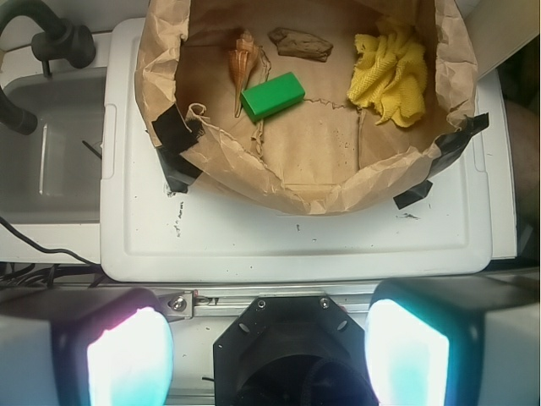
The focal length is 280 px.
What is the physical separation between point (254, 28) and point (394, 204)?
0.765ft

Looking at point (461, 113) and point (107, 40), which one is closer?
point (461, 113)

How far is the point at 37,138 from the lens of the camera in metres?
0.295

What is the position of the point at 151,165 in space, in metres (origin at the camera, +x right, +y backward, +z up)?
(-0.108, -0.283, 0.043)

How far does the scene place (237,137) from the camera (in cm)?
28.3

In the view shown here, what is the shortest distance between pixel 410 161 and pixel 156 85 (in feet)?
0.540

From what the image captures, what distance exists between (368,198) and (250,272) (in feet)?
0.463

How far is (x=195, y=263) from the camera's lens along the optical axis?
275 millimetres

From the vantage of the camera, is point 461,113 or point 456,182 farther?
point 456,182

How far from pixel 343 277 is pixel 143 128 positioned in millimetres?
253

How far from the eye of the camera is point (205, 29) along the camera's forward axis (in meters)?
0.279

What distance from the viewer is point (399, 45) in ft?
0.835

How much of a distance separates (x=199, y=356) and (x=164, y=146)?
21.1cm

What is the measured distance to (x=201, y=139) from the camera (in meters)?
0.167

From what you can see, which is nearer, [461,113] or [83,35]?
[461,113]

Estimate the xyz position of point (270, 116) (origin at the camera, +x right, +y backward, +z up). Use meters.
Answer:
(0.014, -0.289, 0.094)

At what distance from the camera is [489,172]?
0.279 meters

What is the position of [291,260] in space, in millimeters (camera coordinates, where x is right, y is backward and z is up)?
(33, -273, -52)

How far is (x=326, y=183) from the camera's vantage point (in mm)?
282

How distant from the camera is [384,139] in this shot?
282mm

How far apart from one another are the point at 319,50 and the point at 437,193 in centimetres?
19.0
